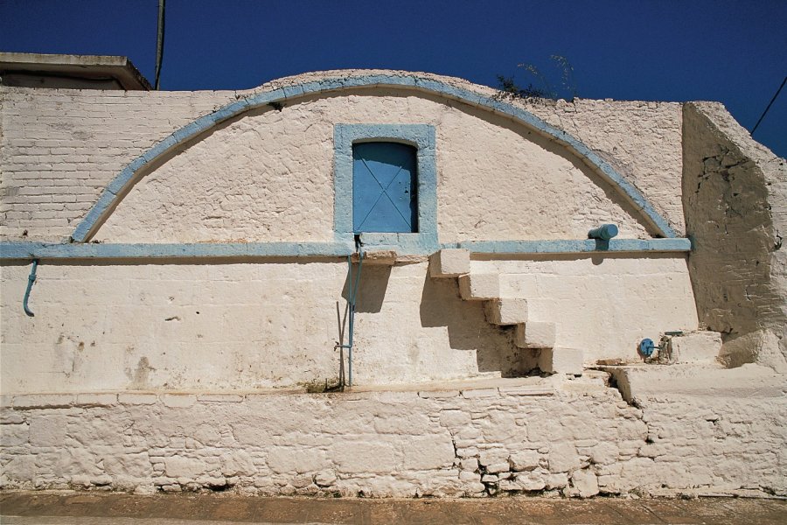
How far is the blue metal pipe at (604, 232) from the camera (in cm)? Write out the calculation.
Edge pixels: (587, 232), (618, 232)
Physical size: about 36.5 cm
Apparent size = 618 - 587 = 31 px
Focal length: about 530 px
Depth = focal length * physical size / apparent size = 530 * 36.5 / 31 = 624.0 cm
